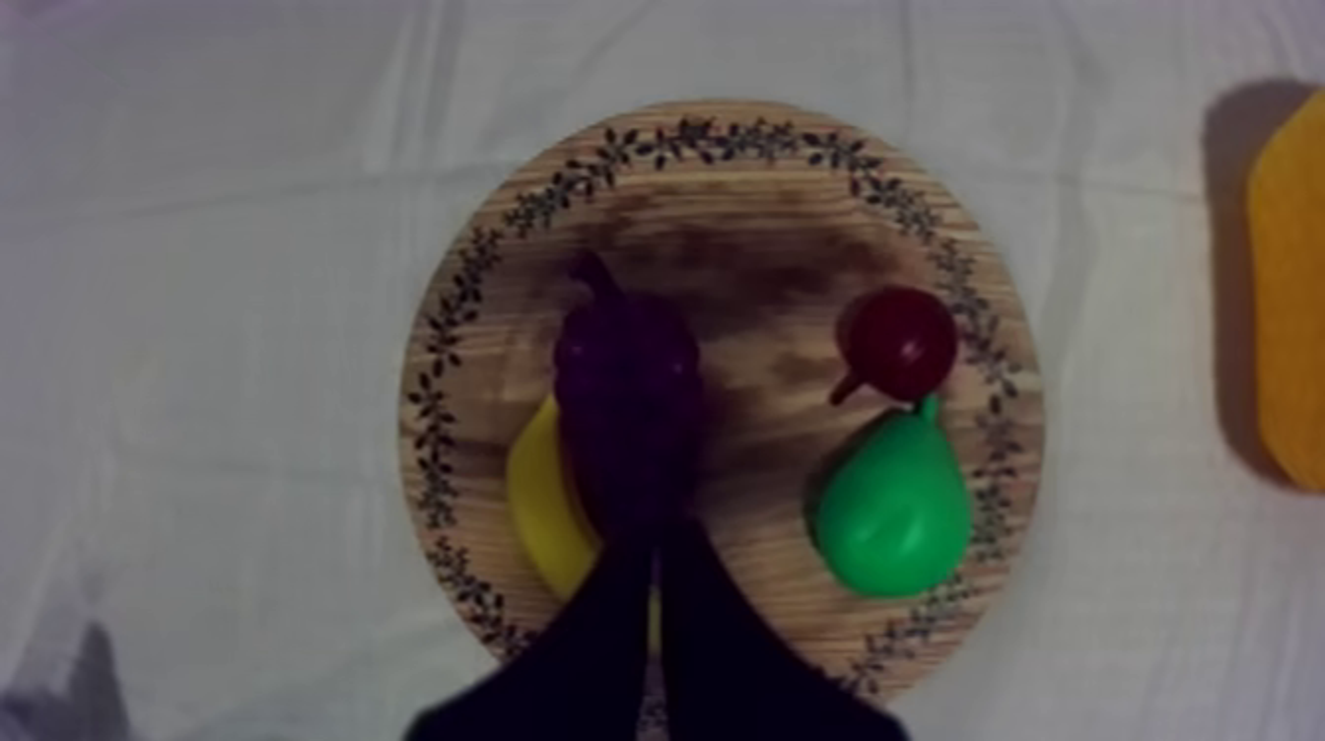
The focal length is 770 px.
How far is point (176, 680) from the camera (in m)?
0.385
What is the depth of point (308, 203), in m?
0.386
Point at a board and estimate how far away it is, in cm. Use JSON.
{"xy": [760, 259], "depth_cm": 35.0}
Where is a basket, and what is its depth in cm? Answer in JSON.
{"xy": [1290, 296], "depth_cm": 27.3}
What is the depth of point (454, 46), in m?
0.378
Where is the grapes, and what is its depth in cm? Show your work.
Location: (624, 385)
Edges: (557, 404), (703, 385)
Size in pixels = √((703 - 557)² + (404 - 385)²) = 147 px
Actual size ≈ 6.2 cm
Distance from the camera = focal length × actual size / size in pixels = 770 × 6.2 / 147 = 32.5 cm
